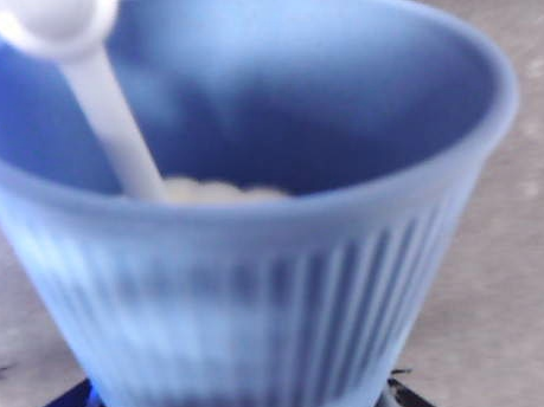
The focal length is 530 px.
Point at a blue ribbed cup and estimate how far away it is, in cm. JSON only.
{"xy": [238, 333], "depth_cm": 6.9}
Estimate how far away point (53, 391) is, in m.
0.181
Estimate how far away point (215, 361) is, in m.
0.074
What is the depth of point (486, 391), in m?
0.269
